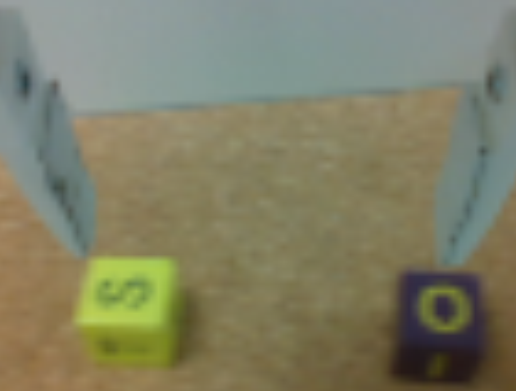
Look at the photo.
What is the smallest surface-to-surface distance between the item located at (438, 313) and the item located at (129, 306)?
9.2cm
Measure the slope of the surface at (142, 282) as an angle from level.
4°
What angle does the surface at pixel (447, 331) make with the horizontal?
1°
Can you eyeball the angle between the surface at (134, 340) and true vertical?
2°
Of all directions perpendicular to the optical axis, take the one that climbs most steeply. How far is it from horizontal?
38°
